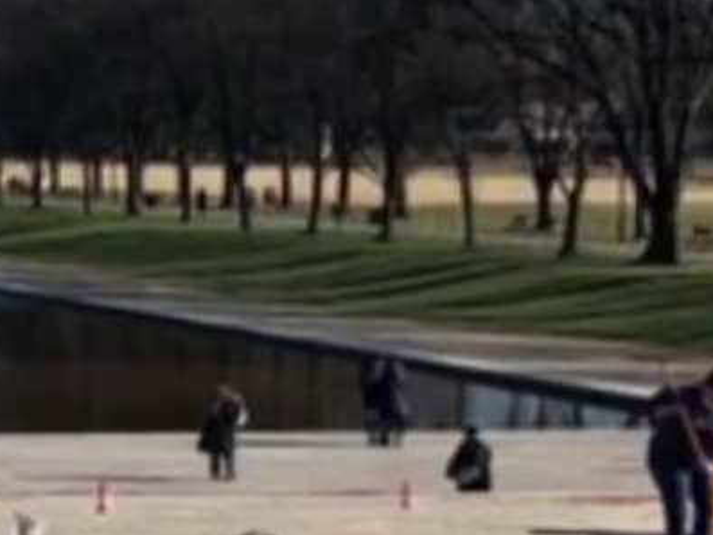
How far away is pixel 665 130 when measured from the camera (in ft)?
256

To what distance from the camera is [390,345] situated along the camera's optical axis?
6036cm

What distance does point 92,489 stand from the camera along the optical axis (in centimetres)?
3248

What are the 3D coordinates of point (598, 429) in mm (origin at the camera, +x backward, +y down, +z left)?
(-44065, 2309, -3431)

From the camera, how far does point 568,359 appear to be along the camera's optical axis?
57029 mm

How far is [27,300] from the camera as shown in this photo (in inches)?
3020

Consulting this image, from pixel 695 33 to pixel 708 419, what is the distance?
5400 cm

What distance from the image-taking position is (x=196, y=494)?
32149mm

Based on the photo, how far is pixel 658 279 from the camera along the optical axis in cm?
7136

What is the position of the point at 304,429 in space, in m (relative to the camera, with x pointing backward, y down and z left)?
(-46.56, 2.45, 0.78)

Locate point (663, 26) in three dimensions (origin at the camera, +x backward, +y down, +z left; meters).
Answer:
(-75.17, -5.80, -7.36)

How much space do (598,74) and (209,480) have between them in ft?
148

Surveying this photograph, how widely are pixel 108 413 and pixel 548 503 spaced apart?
1856 centimetres

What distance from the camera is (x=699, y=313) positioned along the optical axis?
212 ft

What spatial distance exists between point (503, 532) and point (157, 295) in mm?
50437

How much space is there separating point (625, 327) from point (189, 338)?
9099 millimetres

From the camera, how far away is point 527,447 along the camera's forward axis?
128 ft

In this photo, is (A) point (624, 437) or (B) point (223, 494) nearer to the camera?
(B) point (223, 494)

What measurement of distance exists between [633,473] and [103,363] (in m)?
24.3
